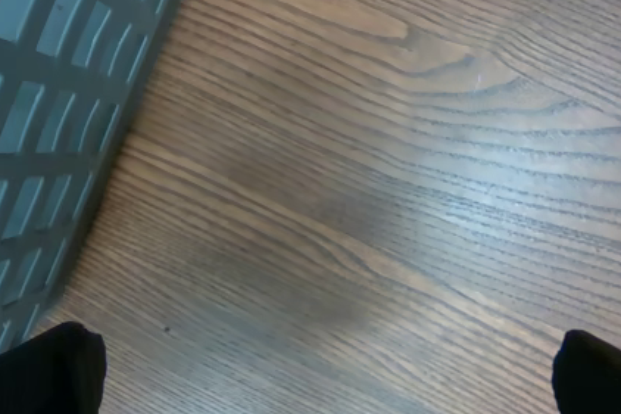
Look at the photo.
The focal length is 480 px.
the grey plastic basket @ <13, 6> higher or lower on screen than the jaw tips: higher
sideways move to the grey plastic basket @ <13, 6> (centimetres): left by 8.9
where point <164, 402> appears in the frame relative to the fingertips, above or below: below
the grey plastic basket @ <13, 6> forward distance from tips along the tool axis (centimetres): 7.5
